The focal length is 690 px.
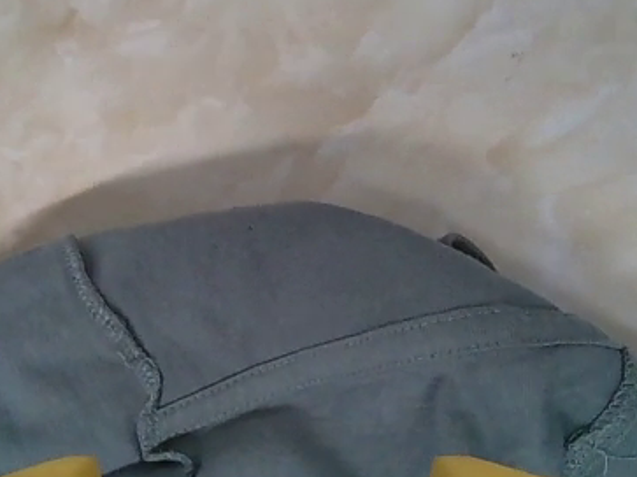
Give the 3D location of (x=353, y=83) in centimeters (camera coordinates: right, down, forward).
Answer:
(1.1, -5.2, 23.2)

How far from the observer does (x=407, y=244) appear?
19.3 cm

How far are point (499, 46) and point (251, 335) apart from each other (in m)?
0.12

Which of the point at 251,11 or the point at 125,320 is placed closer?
the point at 125,320

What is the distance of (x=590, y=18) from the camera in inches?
8.65

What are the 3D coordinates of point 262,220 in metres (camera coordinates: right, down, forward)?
(-0.017, -0.005, 0.201)

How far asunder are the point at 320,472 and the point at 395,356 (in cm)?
3.8

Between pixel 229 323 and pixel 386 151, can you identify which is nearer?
pixel 229 323

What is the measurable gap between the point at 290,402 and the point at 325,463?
0.02 m

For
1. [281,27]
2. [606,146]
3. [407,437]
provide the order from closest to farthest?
1. [407,437]
2. [606,146]
3. [281,27]

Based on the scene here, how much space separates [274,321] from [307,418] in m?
0.03

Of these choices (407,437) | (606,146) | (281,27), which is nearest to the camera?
(407,437)

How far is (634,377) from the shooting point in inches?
7.16

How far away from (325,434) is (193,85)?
12.8 centimetres

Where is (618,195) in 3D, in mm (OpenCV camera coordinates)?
(89, -13, 214)

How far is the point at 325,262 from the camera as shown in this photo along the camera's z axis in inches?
7.67

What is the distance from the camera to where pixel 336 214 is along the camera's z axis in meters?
0.20

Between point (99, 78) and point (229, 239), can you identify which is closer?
point (229, 239)

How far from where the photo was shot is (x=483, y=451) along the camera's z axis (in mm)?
186

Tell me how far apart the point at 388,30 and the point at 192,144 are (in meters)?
0.08

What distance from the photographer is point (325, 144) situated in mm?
232

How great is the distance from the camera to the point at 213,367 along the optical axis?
0.646 feet

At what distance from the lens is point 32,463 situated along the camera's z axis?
0.19 metres
